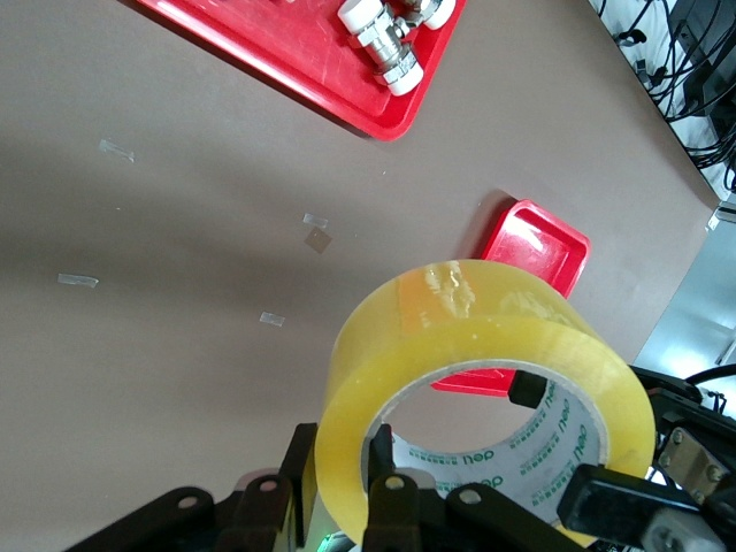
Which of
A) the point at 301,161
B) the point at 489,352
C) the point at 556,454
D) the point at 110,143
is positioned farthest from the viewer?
the point at 301,161

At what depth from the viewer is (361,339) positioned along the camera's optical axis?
14.6 centimetres

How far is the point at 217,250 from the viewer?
1.586 ft

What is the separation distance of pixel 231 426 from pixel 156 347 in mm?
159

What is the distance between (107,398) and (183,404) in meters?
0.083

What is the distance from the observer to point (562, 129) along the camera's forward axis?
0.710 meters

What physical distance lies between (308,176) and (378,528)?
0.455 metres

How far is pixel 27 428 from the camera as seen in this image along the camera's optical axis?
447 mm

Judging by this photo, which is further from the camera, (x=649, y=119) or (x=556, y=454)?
(x=649, y=119)

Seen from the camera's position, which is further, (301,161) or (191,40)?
(301,161)

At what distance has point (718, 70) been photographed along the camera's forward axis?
851 millimetres

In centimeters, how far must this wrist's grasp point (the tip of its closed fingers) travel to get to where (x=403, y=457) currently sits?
3.8

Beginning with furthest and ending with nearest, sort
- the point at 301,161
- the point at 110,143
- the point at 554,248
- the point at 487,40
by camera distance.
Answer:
the point at 554,248, the point at 487,40, the point at 301,161, the point at 110,143

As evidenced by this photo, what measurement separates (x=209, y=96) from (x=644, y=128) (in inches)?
31.14

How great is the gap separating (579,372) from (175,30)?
42.5 cm

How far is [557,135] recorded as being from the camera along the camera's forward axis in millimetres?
707

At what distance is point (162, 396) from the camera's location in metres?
0.514

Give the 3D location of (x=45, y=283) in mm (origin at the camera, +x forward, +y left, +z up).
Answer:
(407, 300, -2)

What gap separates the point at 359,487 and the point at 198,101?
394 millimetres

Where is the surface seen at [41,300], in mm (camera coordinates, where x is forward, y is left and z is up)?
(411, 307, -18)

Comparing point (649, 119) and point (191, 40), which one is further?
point (649, 119)

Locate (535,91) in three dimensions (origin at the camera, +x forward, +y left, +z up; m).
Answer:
(0.647, -0.239, 0.277)

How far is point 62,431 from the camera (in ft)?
1.532

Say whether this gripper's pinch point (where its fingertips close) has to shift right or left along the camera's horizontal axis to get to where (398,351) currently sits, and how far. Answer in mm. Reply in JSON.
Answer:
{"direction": "right", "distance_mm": 18}

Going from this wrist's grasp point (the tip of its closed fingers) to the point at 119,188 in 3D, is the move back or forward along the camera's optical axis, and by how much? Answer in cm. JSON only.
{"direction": "forward", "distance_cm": 24.6}

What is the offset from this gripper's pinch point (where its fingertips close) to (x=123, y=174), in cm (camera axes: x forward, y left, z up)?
(24.4, 21.8, 16.1)

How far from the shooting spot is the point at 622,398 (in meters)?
0.136
